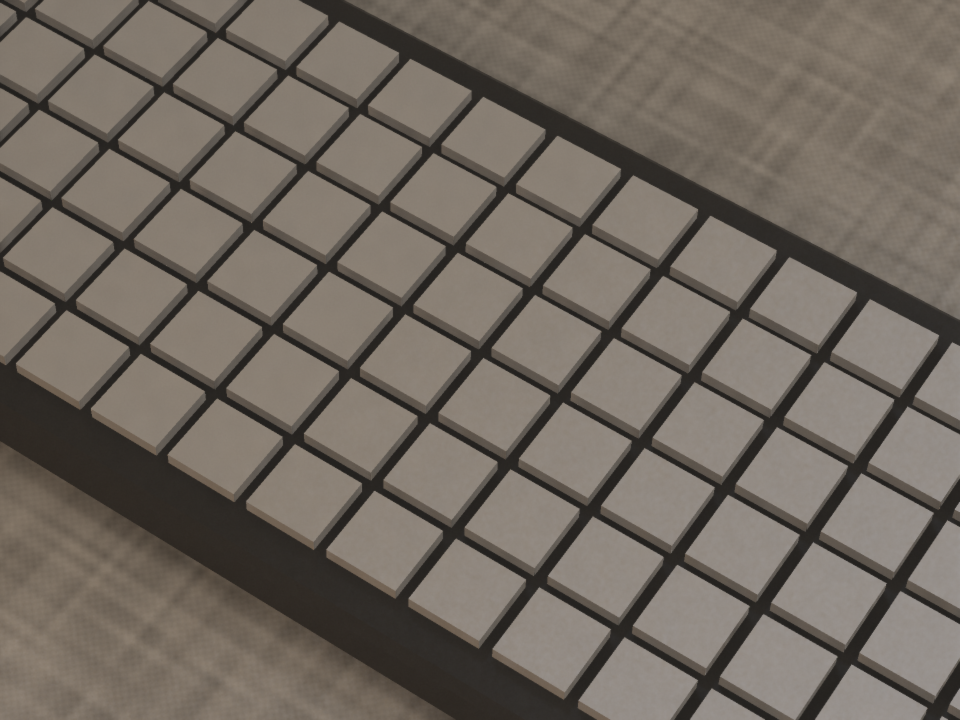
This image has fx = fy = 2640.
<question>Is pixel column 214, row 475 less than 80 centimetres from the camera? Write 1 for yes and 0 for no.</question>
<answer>1</answer>
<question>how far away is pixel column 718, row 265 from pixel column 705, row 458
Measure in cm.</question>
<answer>Approx. 4.8 centimetres.</answer>
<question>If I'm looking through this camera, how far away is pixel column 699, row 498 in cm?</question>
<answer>Approx. 51.2 centimetres.</answer>
